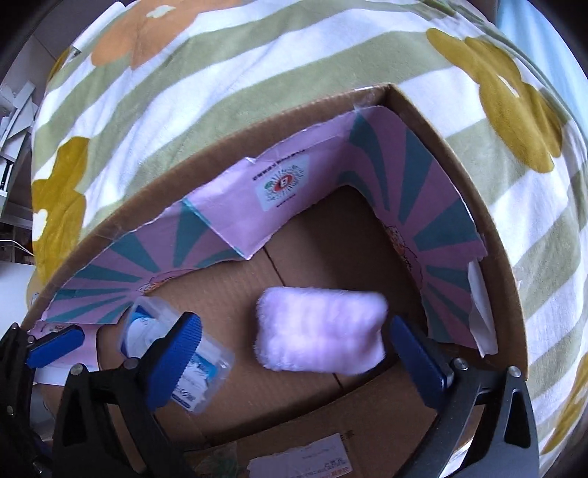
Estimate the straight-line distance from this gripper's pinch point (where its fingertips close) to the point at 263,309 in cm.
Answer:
1.9

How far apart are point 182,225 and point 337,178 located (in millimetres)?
96

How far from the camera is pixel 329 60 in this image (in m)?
0.159

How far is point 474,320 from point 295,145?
0.385 feet

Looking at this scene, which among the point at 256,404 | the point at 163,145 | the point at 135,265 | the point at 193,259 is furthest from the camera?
the point at 163,145

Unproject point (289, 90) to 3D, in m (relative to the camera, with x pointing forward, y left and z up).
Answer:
(0.163, 0.004, 0.140)

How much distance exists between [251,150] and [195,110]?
0.159m

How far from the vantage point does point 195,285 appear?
155 mm

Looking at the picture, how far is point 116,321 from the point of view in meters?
0.149

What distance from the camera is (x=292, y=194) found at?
121 mm

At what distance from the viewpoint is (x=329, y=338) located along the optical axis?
4.45 inches

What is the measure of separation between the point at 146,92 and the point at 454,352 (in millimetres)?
379

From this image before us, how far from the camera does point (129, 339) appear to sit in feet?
0.383

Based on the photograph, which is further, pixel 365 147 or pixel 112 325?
pixel 112 325

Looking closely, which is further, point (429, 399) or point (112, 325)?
point (112, 325)

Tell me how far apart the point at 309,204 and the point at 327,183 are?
0.83 inches

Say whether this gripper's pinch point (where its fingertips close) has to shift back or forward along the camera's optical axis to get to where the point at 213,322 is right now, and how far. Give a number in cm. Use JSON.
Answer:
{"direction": "forward", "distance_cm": 2.2}

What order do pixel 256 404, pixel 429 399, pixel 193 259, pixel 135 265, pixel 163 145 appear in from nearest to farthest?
1. pixel 429 399
2. pixel 135 265
3. pixel 193 259
4. pixel 256 404
5. pixel 163 145

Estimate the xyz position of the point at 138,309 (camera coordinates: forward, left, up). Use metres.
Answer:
(0.123, 0.107, -0.042)

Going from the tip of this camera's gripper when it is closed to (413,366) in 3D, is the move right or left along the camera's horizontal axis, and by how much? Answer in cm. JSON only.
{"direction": "right", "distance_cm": 5.1}

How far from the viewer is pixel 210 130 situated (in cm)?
16.6

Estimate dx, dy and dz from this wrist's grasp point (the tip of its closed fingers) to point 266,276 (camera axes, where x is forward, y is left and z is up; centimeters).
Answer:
(2.5, 2.1, 1.7)

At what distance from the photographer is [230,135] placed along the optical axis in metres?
0.068

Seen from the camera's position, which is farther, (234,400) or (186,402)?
(234,400)

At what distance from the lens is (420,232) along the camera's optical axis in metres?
0.108

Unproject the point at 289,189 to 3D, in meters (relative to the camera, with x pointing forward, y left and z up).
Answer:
(0.114, 0.002, 0.031)

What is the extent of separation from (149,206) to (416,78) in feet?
0.773
